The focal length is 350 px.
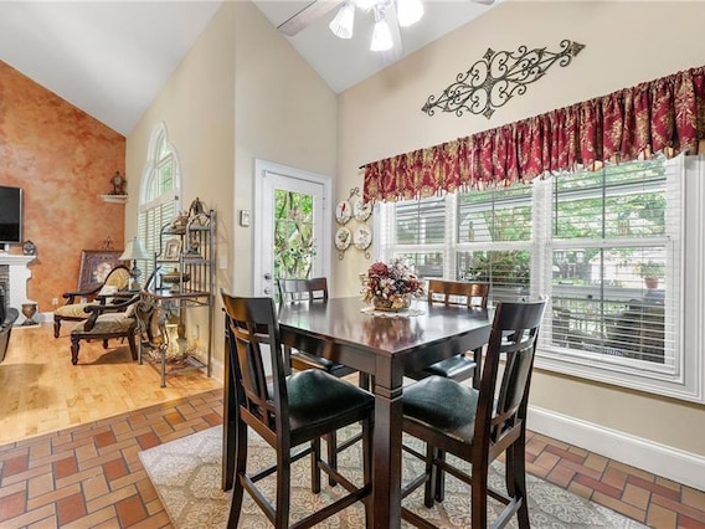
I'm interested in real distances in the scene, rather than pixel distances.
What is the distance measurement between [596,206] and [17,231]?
7.55 meters

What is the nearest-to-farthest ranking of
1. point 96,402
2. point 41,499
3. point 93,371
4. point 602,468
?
point 41,499
point 602,468
point 96,402
point 93,371

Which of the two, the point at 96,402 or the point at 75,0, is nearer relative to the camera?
the point at 96,402

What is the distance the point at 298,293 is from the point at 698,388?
2.38m

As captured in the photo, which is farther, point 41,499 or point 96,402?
point 96,402

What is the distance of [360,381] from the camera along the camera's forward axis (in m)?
2.08

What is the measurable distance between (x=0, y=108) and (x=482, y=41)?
697 cm

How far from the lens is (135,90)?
4.96 meters

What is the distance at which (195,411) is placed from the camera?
263cm

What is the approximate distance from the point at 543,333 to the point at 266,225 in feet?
8.34

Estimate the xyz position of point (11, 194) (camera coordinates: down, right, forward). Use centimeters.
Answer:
(-110, -536, 536)

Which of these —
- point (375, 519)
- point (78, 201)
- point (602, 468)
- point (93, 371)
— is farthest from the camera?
point (78, 201)

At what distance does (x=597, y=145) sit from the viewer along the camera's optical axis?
2.16m

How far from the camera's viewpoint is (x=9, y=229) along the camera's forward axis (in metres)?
5.34

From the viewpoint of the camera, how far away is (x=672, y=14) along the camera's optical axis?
1.96 metres

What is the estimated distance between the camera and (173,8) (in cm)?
346

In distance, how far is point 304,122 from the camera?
3.71m

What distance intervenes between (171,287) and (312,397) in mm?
3348

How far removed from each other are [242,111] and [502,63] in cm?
220

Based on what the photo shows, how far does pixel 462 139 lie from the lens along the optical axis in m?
2.82

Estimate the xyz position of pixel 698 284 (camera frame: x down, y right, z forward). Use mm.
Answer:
(109, 1844, 1901)

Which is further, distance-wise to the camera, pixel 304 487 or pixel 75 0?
pixel 75 0

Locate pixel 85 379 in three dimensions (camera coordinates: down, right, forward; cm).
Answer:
(109, -253, 324)
